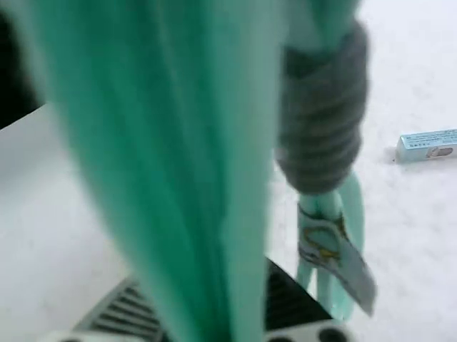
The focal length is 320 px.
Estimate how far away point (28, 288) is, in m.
0.259
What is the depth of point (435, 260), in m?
0.210
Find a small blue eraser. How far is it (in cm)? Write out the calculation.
Location: (426, 144)
Edges: (424, 132), (427, 159)
Apparent span = sqrt((427 - 424)^2 + (159 - 132)^2) = 27 px
Physical span ≈ 2.1 cm
Depth = focal length * physical span / apparent span = 320 * 2.1 / 27 = 24.9 cm
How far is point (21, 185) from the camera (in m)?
0.327
